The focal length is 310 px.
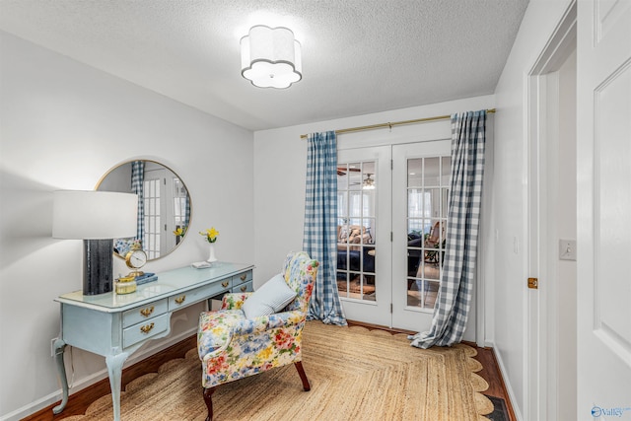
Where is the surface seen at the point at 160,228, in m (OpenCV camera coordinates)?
(-1.44, 0.16, 2.89)

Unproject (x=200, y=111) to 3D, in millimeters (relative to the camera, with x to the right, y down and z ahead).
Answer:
(-1225, -1051, 3322)

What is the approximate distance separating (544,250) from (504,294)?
0.93 meters

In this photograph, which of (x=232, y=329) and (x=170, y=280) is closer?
(x=232, y=329)

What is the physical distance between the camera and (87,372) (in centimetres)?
233

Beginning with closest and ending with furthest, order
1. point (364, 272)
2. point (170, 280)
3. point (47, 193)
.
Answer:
point (47, 193) < point (170, 280) < point (364, 272)

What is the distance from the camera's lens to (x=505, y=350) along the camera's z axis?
2.35m

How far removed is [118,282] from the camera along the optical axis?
2.15m

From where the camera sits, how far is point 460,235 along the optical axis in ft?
9.60

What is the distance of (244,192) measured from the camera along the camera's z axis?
3.99 meters

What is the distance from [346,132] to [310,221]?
1114 mm

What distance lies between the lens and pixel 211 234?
10.4 feet

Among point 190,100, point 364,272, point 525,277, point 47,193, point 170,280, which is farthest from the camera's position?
point 364,272

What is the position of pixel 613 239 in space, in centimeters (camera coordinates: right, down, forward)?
(71, 7, 74)

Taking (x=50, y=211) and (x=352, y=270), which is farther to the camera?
(x=352, y=270)

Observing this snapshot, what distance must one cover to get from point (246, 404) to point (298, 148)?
277 centimetres

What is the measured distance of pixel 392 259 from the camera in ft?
11.2

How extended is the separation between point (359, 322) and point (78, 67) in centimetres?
347

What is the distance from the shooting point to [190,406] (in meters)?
2.09

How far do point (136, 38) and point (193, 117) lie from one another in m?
1.26

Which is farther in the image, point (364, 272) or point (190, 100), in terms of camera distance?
point (364, 272)

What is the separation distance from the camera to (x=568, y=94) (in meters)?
1.64

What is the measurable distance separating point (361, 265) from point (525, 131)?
2262 mm
